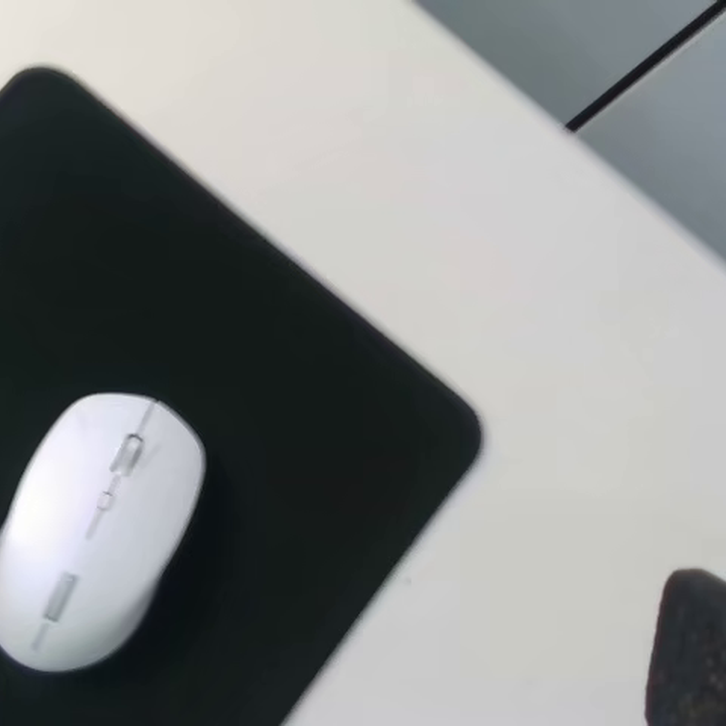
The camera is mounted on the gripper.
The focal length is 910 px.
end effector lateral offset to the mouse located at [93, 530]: Left 0.062 m
